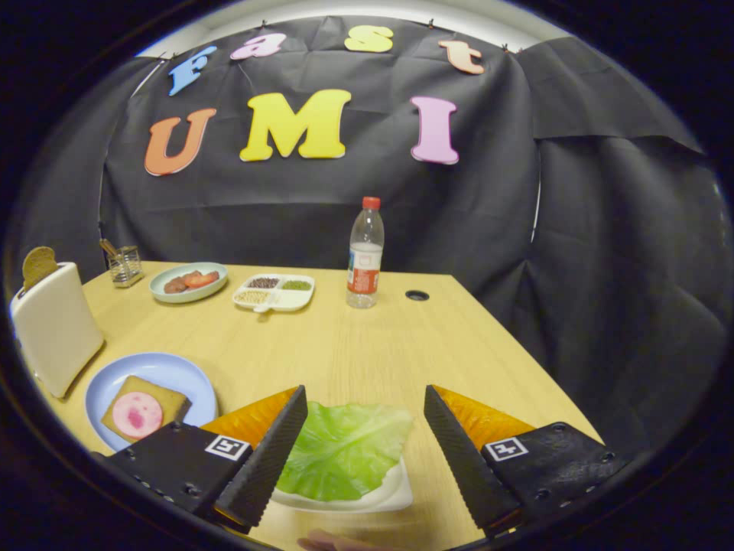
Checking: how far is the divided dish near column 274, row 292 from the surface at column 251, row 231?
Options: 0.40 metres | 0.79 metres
0.40 metres
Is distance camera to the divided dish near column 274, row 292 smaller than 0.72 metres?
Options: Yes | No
Yes
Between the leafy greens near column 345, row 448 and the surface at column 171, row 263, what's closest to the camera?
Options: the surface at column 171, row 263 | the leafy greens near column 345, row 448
the leafy greens near column 345, row 448
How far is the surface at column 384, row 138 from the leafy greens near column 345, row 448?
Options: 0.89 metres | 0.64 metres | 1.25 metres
0.89 metres
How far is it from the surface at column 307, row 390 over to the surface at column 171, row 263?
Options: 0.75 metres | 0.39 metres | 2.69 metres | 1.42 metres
0.75 metres
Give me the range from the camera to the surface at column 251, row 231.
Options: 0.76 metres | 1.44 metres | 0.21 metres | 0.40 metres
0.76 metres
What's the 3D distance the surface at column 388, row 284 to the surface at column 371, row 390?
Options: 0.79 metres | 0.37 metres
0.37 metres
